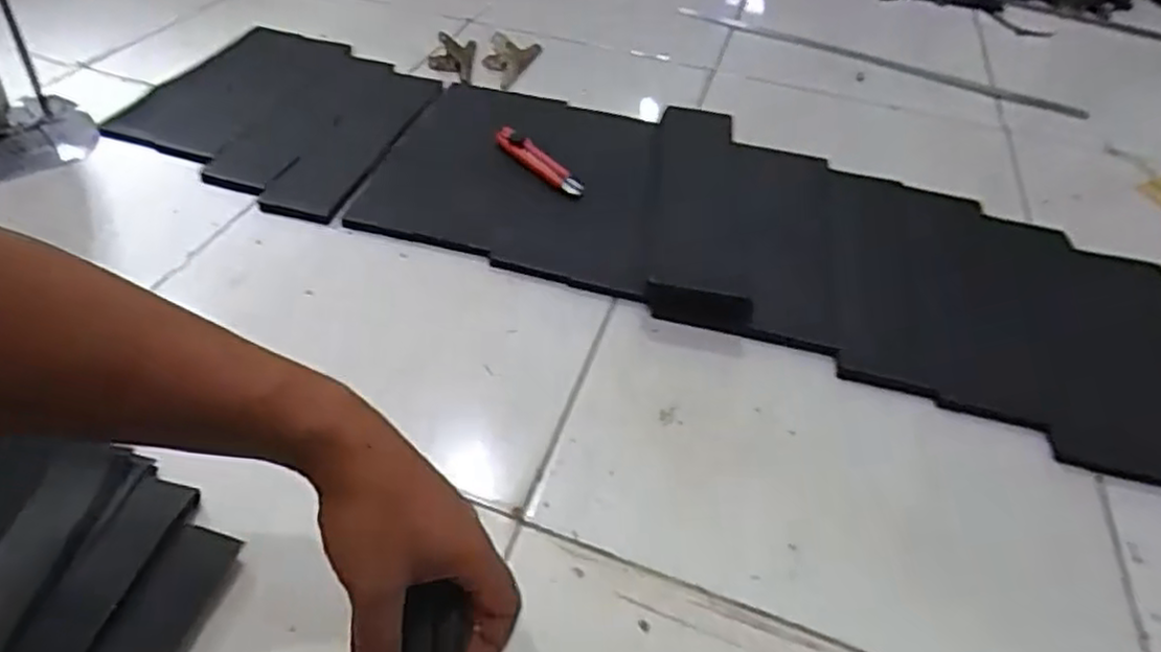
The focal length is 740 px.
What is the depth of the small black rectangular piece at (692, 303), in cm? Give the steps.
Edge pixels: (645, 298), (752, 316)
Physical size ≈ 9.9 cm
Size in the image = √((752 − 645)² + (316 − 298)²) = 109 px
Depth = focal length × physical size ÷ size in the image = 740 × 9.9 ÷ 109 = 67.2 cm
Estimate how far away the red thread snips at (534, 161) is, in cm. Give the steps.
Edge pixels: (497, 131), (581, 196)
Physical size ≈ 12.3 cm
Size in the image = √((581 − 497)² + (196 − 131)²) = 106 px
Depth = focal length × physical size ÷ size in the image = 740 × 12.3 ÷ 106 = 85.9 cm
